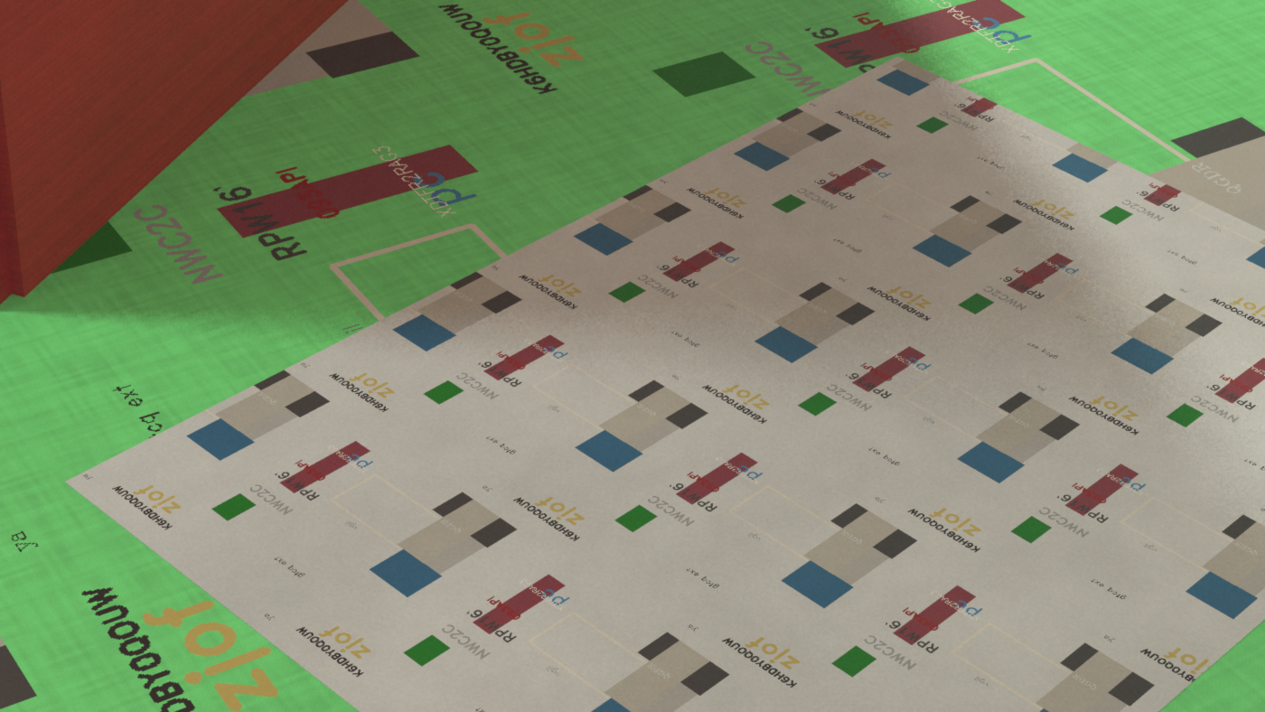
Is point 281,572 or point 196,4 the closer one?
point 281,572

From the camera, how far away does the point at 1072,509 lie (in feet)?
1.798

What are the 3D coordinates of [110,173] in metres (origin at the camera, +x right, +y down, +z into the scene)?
(-0.133, -0.047, 0.616)

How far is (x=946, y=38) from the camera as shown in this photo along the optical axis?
72.8 cm

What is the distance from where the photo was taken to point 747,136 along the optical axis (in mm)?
674

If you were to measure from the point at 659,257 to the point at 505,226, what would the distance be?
0.042 meters

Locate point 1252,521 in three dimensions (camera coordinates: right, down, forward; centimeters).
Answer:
(14.1, 3.8, 54.8)

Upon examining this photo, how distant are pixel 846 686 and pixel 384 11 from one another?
1.004 feet

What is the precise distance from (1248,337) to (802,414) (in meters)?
0.122

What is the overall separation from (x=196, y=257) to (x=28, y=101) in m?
0.062

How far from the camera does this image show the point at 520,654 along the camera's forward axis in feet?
1.637

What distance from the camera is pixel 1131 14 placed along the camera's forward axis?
748 millimetres

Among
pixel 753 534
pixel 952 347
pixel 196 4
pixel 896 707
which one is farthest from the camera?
pixel 196 4

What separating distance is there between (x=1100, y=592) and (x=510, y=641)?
130 mm

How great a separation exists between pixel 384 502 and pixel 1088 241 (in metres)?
0.214

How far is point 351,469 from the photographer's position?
1.788 ft

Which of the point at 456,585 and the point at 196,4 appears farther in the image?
the point at 196,4

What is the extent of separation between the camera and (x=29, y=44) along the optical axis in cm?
56.4

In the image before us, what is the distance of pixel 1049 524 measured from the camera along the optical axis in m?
0.543

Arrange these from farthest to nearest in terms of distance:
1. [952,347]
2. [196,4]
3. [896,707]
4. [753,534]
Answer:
[196,4] → [952,347] → [753,534] → [896,707]

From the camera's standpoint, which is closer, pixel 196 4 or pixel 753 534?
pixel 753 534

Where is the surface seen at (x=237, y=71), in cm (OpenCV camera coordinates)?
(-10.9, -7.9, 66.9)

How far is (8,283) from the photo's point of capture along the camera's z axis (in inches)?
23.23
